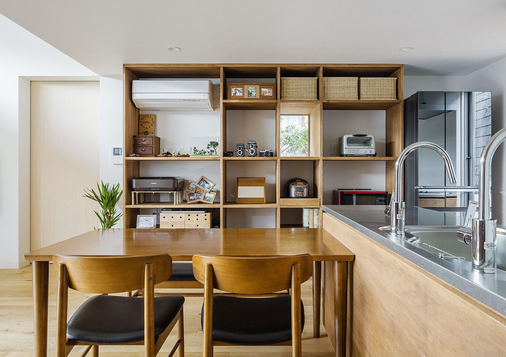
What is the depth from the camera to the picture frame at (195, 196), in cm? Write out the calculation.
Opposite edges: (186, 197), (204, 193)
Physical size across the view ≈ 21.9 cm
Size in pixels = √((204 - 186)² + (197 - 193)²) = 18 px
Focal length ≈ 300 px
Distance from the camera = focal length × physical size / size in pixels = 300 × 21.9 / 18 = 365.0 cm
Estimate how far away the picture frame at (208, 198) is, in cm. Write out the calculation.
Opposite edges: (201, 201), (216, 191)
Physical size across the view ≈ 21.1 cm
Size in pixels = √((216 - 201)² + (201 - 191)²) = 18 px
Distance from the camera = focal length × physical size / size in pixels = 300 × 21.1 / 18 = 351.7 cm
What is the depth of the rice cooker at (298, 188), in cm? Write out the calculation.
Opposite edges: (285, 187), (309, 187)
Physical size across the view ≈ 26.6 cm
Size in pixels = 309 - 285 = 24 px
Distance from the camera = focal length × physical size / size in pixels = 300 × 26.6 / 24 = 332.5 cm
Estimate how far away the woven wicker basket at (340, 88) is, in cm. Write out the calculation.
Opposite edges: (322, 88), (357, 88)
Physical size across the view ≈ 38.9 cm
Size in pixels = 357 - 322 = 35 px
Distance from the camera = focal length × physical size / size in pixels = 300 × 38.9 / 35 = 333.4 cm
